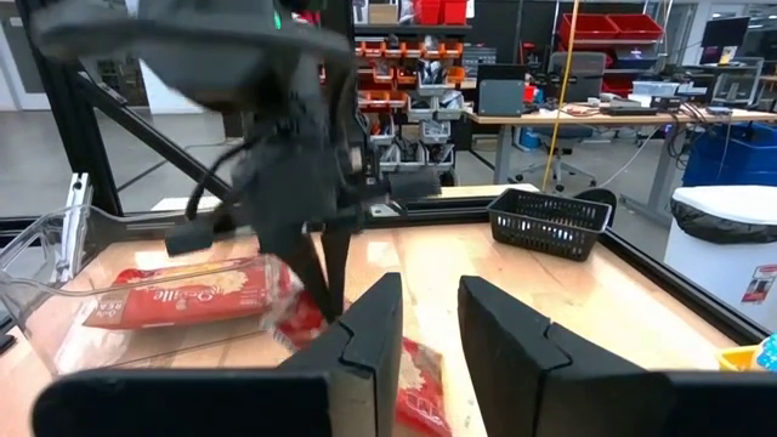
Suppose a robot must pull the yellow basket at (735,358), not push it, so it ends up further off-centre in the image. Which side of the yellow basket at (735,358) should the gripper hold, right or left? right
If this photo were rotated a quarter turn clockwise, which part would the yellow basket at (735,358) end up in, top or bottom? bottom
